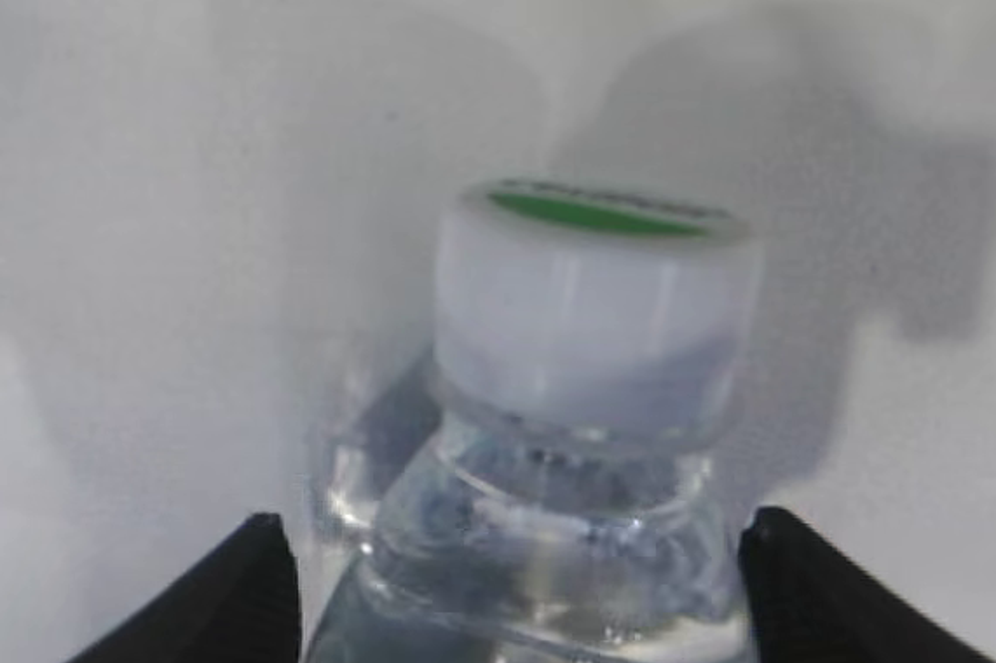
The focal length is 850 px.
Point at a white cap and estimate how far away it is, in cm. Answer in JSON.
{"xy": [586, 320], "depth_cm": 10.3}
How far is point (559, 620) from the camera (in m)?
0.092
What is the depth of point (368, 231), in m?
0.114
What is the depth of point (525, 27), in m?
0.104
